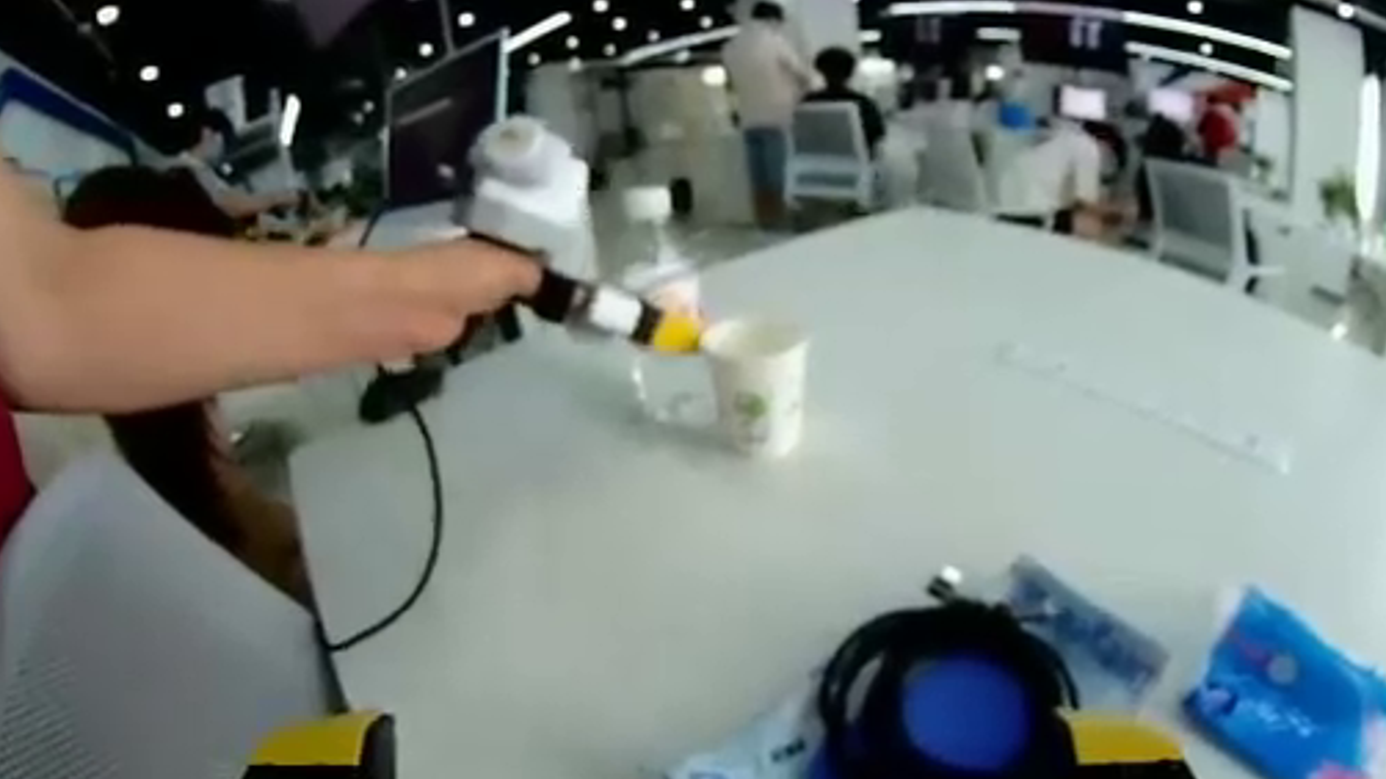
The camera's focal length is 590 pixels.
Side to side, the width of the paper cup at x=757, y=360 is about 59mm.
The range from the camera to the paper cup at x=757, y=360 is 361mm.
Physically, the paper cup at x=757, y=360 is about 95mm in length.
